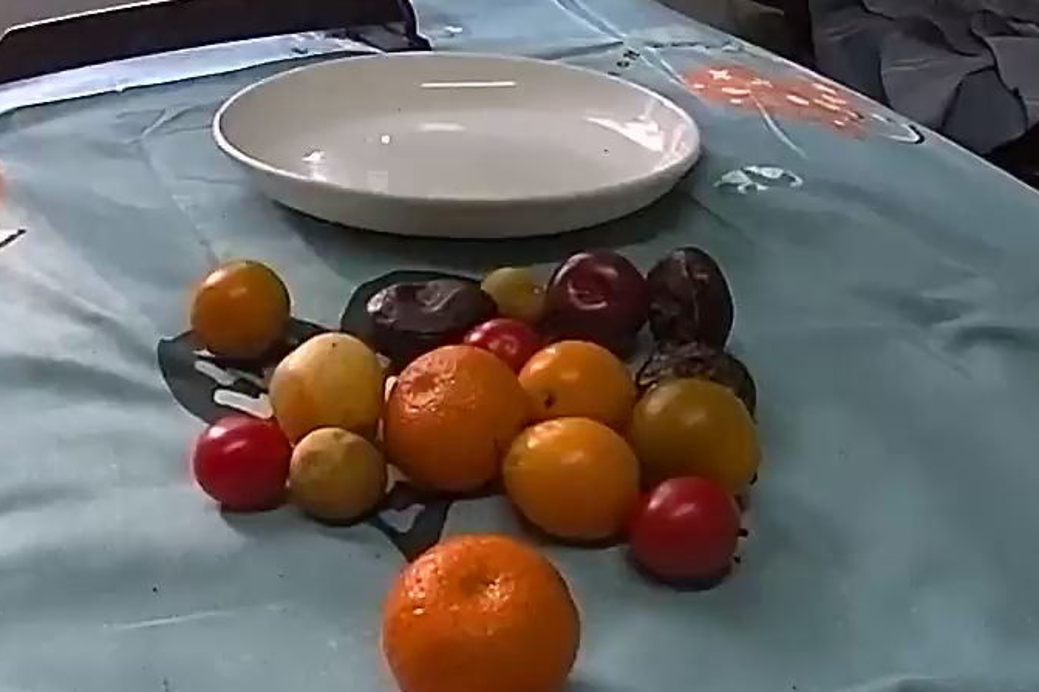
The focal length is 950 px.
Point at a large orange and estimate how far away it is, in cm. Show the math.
Location: (478, 630)
Edge pixels: (394, 677), (568, 590)
Size in pixels = √((568 - 394)² + (677 - 590)²) = 195 px
Actual size ≈ 4.5 cm
Depth = focal length × actual size / size in pixels = 950 × 4.5 / 195 = 21.9 cm
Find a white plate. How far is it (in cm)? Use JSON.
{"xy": [427, 142], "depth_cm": 52.3}
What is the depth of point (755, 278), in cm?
40.0
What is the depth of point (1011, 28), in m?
1.06
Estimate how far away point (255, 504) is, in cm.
28.5
